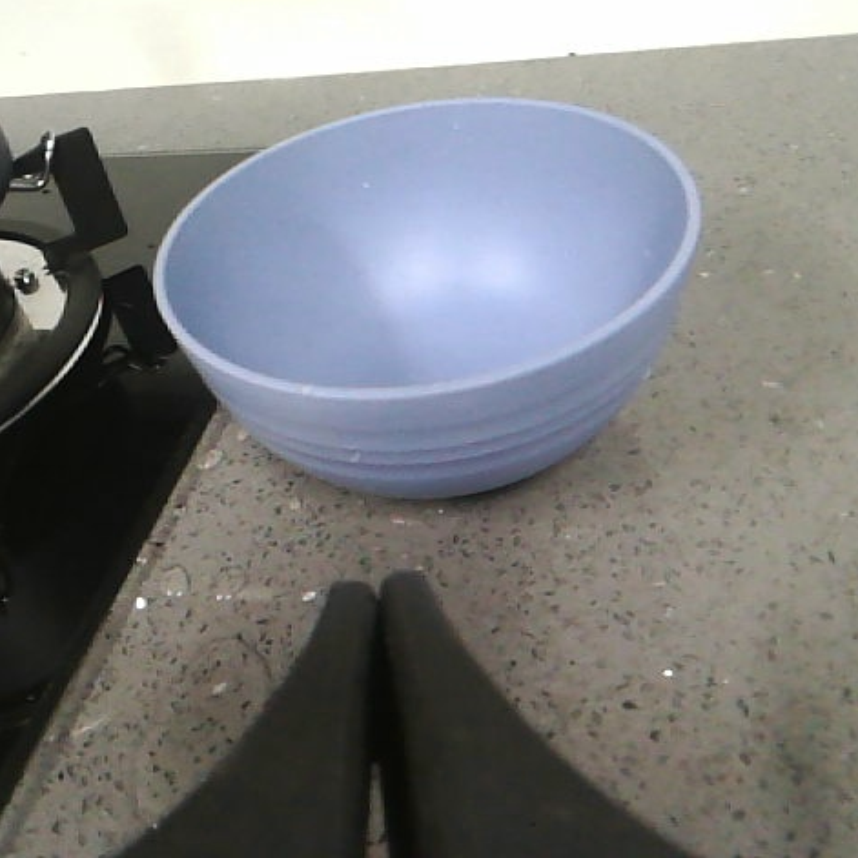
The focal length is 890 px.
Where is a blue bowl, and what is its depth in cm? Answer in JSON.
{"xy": [421, 294], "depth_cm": 31.5}
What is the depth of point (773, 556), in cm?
23.3
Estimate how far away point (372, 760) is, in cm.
8.8
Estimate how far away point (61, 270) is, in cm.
37.0
